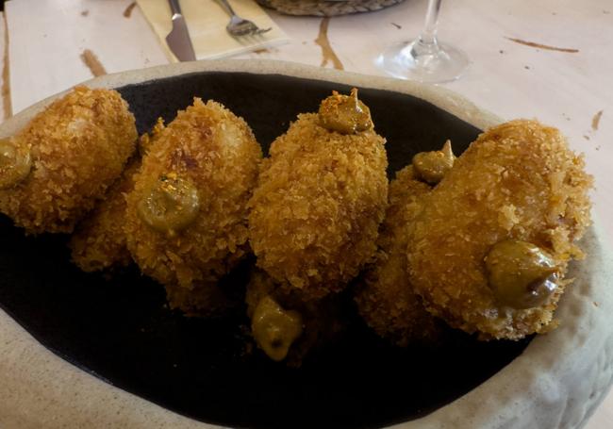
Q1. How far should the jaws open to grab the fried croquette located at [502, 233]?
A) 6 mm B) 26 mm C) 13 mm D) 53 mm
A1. D

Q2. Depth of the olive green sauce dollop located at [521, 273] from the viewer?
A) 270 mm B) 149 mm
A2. A

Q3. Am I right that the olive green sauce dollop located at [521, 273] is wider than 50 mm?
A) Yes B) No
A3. B

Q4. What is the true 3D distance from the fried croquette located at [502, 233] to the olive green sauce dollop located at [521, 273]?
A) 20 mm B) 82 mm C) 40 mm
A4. A

